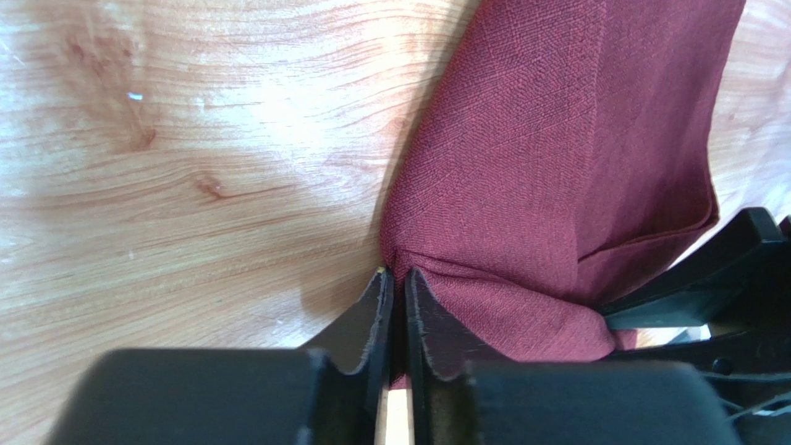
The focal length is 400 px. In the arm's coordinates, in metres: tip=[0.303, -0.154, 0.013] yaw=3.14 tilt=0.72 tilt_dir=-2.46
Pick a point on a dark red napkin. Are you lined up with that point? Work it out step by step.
Dark red napkin: at (553, 201)
Spot straight below the gripper: (389, 268)
Gap right in the picture: about 0.089 m
Gap up in the picture: about 0.009 m
Picture right, in the arm's axes = (cos(yaw), sin(yaw)) = (cos(3.14), sin(3.14)) = (-1.000, 0.002)
Picture up, in the arm's axes = (-sin(yaw), cos(yaw)) = (-0.002, -1.000)
Move = gap right * picture right + gap up * picture up = 0.089 * (-1.000, 0.002) + 0.009 * (-0.002, -1.000) = (-0.089, -0.009) m
New position = tip + move = (0.303, -0.154) + (-0.089, -0.009) = (0.214, -0.163) m
Distance to move = sqrt((-0.089)^2 + (-0.009)^2) = 0.089 m
Lined up (within 0.02 m)? 0.089 >= 0.02, so no
